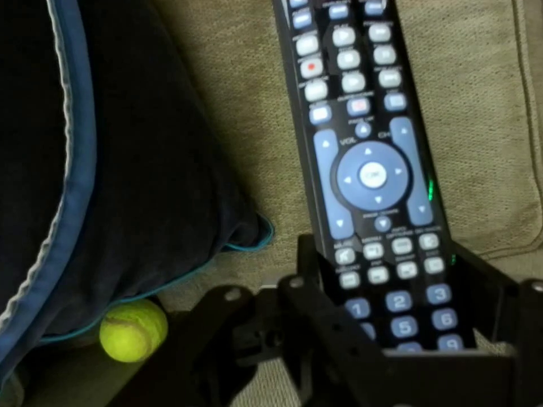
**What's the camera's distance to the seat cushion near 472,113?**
320 millimetres

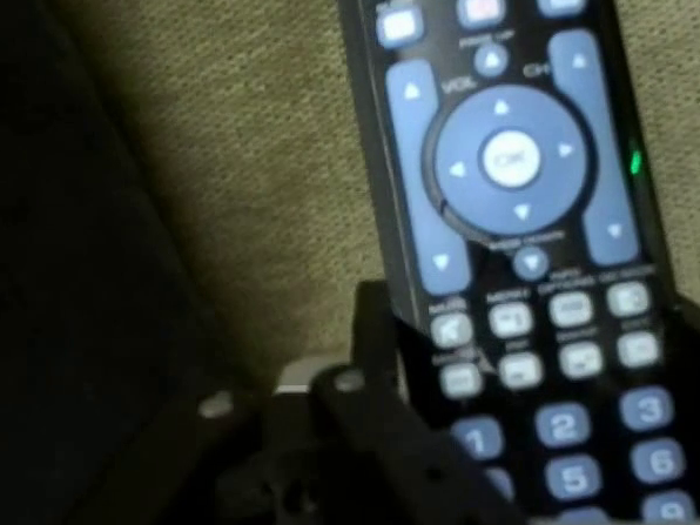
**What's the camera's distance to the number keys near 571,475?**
151 millimetres

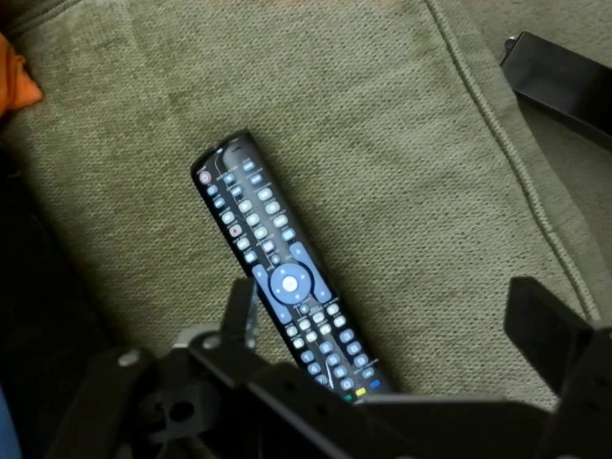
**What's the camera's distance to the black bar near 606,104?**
530 millimetres

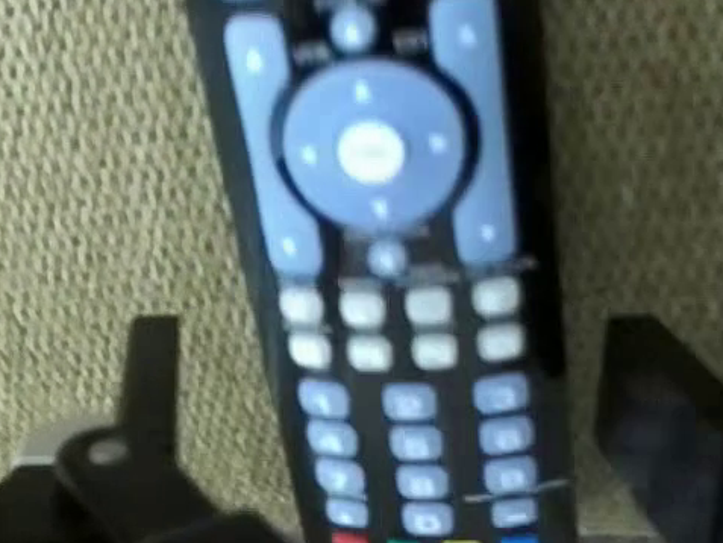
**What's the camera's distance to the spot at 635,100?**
188 millimetres

